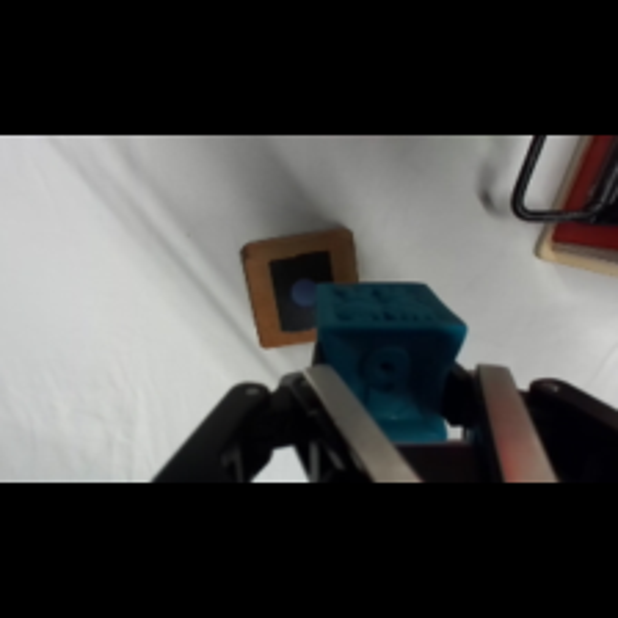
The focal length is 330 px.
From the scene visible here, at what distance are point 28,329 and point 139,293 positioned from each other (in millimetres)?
114

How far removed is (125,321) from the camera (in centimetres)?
31.4

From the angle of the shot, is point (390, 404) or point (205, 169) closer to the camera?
point (390, 404)

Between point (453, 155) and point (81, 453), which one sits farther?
point (81, 453)

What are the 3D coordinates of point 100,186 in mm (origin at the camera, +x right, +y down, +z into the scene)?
(-177, -108, 282)

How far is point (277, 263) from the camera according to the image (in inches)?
10.33

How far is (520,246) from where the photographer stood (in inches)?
11.71

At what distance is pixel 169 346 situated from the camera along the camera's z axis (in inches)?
12.63

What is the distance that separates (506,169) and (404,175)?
0.09m

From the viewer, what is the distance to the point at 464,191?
28.4cm

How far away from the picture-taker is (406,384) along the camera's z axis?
0.423 feet

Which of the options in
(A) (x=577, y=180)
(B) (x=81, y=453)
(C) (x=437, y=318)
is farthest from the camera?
(B) (x=81, y=453)

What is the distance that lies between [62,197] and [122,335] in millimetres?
129

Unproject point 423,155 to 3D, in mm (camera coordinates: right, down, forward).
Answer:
(94, -131, 276)

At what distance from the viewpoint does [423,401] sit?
0.13 m

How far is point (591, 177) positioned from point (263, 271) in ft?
0.86

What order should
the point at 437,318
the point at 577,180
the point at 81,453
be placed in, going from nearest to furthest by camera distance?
the point at 437,318 < the point at 577,180 < the point at 81,453

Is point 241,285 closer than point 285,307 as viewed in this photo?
No

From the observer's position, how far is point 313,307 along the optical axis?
273 millimetres

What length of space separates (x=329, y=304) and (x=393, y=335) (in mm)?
31

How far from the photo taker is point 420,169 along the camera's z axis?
0.28 meters

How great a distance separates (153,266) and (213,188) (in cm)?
8.9

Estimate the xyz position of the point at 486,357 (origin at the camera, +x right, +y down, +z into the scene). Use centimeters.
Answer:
(17.3, 4.3, 32.6)
